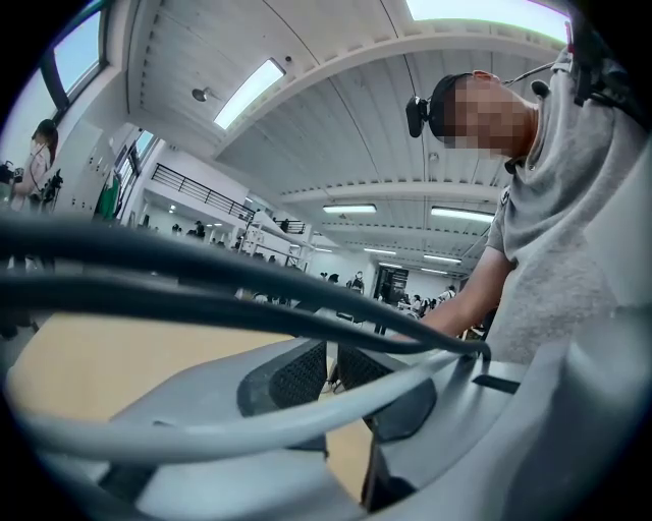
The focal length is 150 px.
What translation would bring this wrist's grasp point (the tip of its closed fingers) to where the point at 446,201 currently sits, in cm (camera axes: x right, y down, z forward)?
(209.1, -109.0, 214.8)

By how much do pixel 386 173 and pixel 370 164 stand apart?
0.308 m

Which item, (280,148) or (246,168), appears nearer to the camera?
(280,148)

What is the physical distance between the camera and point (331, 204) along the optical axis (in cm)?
349.4

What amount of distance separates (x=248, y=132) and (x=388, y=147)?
205.6cm

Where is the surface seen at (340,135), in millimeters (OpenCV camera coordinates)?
(151, -1605, 1665)

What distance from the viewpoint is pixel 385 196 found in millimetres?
2717

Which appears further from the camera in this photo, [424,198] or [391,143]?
[424,198]

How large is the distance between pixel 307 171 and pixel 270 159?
2.313 ft

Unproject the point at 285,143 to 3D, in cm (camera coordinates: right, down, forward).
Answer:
(-65.7, -176.5, 196.5)

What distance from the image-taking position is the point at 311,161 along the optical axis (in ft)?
7.497

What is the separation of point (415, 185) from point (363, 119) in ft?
4.221

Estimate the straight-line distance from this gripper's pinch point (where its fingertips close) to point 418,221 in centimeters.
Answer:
388.2

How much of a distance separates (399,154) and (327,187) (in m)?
1.607

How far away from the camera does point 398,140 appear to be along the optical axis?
4.925 feet

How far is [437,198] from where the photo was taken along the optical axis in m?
2.271

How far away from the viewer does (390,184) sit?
230.7cm

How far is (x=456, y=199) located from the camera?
2.087m

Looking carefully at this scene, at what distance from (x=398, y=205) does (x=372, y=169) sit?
1.077 m

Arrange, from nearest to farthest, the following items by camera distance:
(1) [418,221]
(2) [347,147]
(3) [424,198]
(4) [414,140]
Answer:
(4) [414,140] → (2) [347,147] → (3) [424,198] → (1) [418,221]

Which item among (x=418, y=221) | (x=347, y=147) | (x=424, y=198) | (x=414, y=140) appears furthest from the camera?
(x=418, y=221)

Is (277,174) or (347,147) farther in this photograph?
(277,174)

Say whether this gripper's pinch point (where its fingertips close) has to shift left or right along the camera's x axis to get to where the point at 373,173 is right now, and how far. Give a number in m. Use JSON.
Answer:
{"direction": "right", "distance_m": 0.705}

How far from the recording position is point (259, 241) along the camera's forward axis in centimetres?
305.3

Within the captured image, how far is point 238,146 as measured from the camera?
207.5cm

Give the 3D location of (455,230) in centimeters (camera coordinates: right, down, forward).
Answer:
(301.6, -70.1, 302.0)
